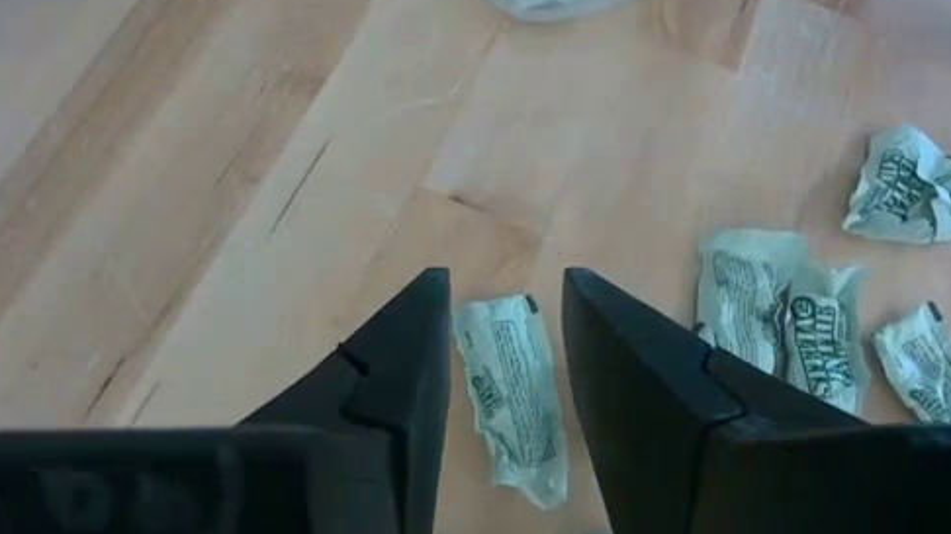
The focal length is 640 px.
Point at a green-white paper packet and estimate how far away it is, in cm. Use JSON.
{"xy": [499, 331], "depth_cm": 18.8}
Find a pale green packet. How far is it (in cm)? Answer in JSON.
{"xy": [826, 366], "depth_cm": 18.9}
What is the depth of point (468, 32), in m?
0.234
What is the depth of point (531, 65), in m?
0.231
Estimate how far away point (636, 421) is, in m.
0.078
